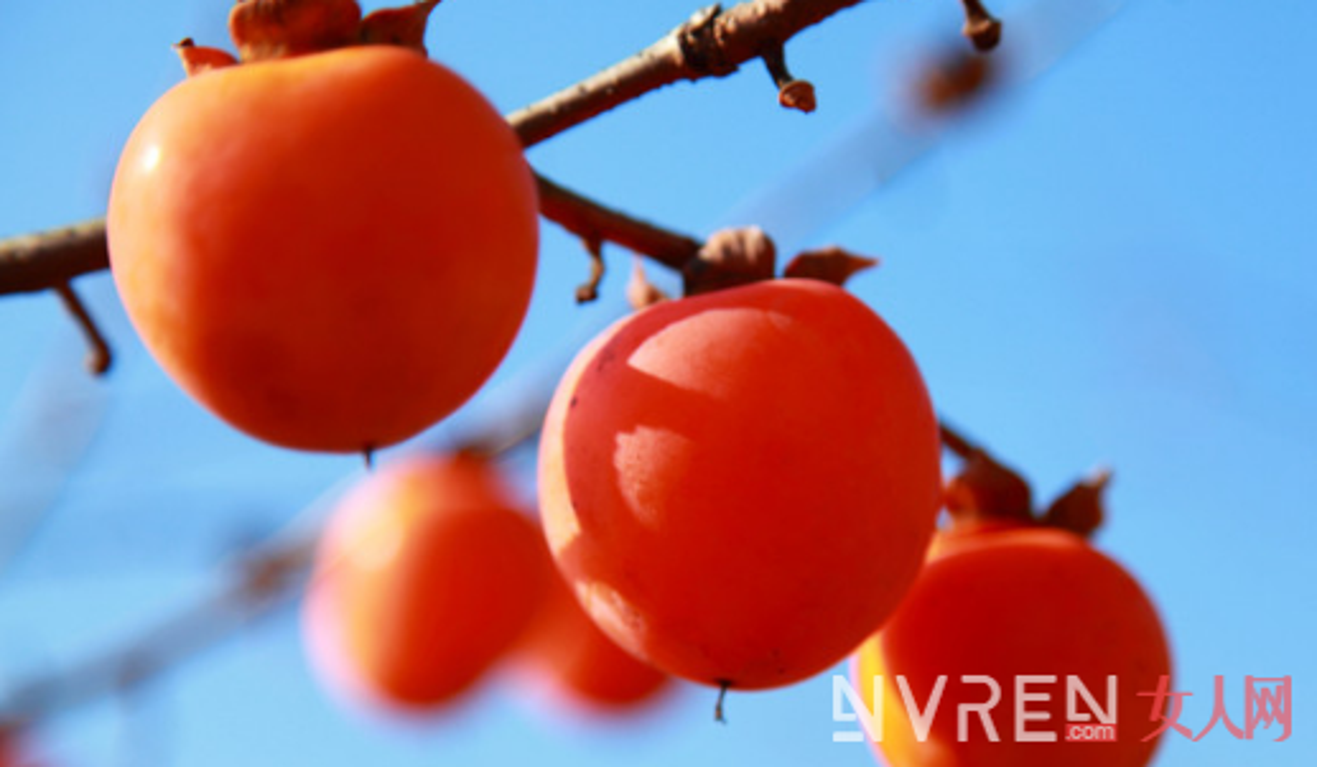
width of the persimmon seen at x=327, y=245 - 0.06 metres.
far object the small branch bud seen at x=87, y=329 vs the persimmon calyx seen at x=989, y=495 - The persimmon calyx.
